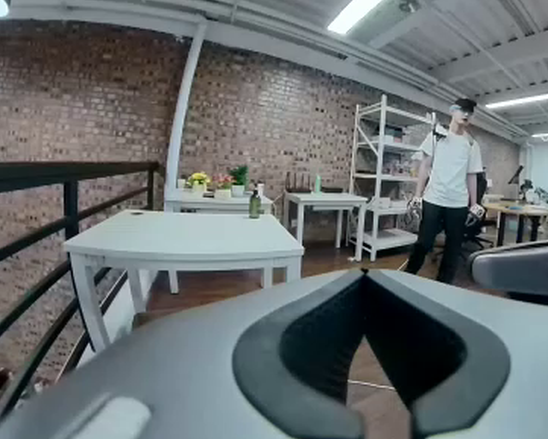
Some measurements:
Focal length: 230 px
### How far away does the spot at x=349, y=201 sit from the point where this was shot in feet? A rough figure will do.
7 feet.

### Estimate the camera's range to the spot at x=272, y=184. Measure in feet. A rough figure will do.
8 feet.

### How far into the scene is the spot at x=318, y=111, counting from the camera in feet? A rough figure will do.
8 feet.

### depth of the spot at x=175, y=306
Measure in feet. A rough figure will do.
5 feet.

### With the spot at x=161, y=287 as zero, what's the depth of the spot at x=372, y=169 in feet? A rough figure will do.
3 feet.

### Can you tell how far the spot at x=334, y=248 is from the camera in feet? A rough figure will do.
9 feet.

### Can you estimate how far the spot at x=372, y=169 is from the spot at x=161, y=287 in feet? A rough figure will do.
8 feet.

